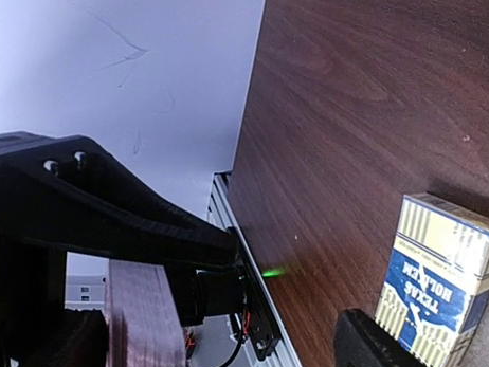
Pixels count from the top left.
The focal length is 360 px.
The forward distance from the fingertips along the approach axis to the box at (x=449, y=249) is 5.5 centimeters.
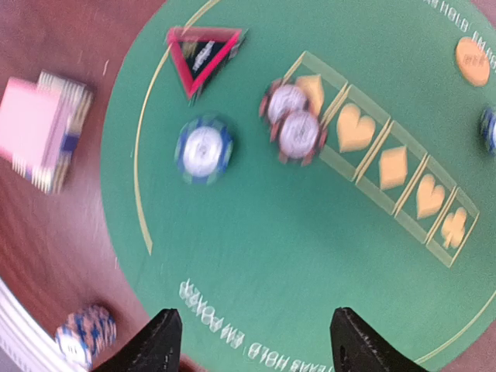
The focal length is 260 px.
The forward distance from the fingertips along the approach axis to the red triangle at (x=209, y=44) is 14.5 centimeters.
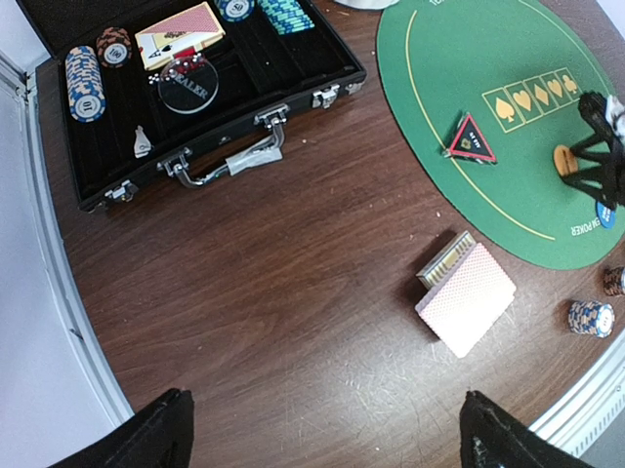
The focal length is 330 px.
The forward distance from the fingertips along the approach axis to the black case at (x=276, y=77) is 27.4 centimeters.
